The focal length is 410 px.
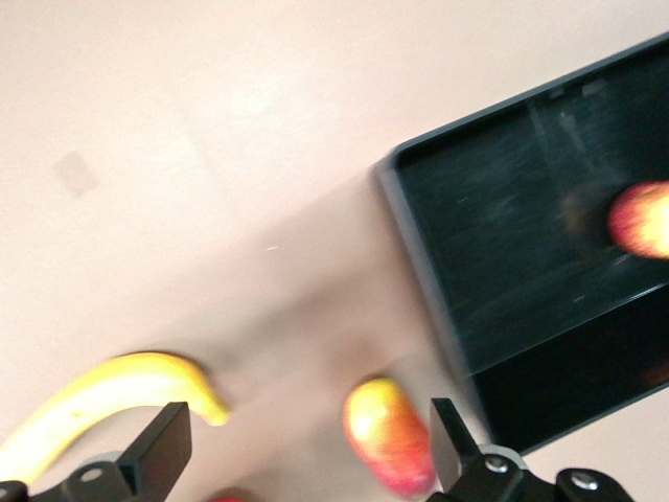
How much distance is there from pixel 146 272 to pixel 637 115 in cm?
44.9

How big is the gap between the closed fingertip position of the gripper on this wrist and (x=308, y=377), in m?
0.206

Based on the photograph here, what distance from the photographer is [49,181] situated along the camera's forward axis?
306 mm

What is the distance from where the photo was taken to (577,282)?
0.386 metres

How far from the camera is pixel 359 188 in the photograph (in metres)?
0.340

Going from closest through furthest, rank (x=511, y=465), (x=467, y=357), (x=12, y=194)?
(x=511, y=465)
(x=12, y=194)
(x=467, y=357)

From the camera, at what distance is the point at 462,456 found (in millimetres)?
113

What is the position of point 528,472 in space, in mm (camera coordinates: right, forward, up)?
(50, 105, -57)

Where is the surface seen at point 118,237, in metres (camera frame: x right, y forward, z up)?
(-0.174, 0.320, 0.014)

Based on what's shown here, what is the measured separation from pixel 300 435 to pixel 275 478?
50mm

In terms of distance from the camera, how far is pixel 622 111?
14.17 inches

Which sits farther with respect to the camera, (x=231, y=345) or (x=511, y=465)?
(x=231, y=345)

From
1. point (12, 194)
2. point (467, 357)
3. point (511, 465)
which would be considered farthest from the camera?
point (467, 357)

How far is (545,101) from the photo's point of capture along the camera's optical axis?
349 mm

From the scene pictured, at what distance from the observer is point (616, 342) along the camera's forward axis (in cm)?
35.8

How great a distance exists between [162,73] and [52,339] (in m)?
0.230

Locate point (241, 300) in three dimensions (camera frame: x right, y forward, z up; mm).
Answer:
(-81, 343, -38)

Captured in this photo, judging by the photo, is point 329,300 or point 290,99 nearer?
point 290,99

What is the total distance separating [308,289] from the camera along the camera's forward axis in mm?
349

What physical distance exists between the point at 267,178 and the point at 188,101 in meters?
0.082

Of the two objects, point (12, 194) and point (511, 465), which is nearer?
point (511, 465)

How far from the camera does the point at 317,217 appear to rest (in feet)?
1.113

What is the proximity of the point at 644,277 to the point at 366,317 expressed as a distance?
11.07 inches

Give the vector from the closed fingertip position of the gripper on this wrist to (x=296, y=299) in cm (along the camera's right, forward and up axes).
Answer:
(-2.5, 18.5, 2.4)

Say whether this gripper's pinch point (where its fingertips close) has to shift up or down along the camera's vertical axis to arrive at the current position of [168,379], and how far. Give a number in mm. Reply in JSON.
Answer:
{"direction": "down", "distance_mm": 35}

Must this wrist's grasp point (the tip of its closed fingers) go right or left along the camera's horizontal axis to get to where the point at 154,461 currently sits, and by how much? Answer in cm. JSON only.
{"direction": "left", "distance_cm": 4.5}

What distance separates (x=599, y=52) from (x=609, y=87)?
3.1cm
